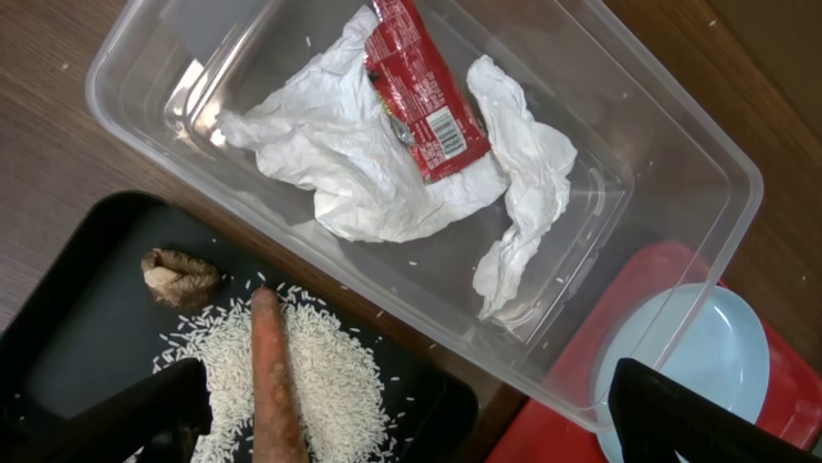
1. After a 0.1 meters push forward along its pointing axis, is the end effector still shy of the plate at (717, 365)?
Yes.
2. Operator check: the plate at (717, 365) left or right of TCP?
Right.
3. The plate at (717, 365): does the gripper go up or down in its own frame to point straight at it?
Down.
